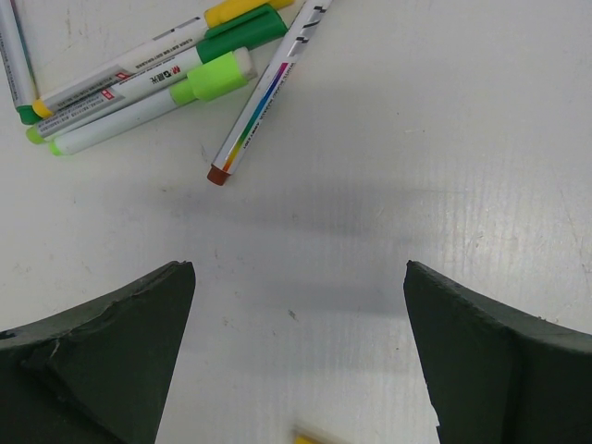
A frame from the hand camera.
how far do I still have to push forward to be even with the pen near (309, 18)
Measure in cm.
Around 9 centimetres to go.
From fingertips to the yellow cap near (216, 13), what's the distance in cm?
Looks like 12 centimetres.
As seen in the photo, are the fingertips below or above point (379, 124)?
In the photo, the fingertips are below point (379, 124).
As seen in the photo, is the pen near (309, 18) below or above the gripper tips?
In the photo, the pen near (309, 18) is above the gripper tips.
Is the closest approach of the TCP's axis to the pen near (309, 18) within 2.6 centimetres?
No.
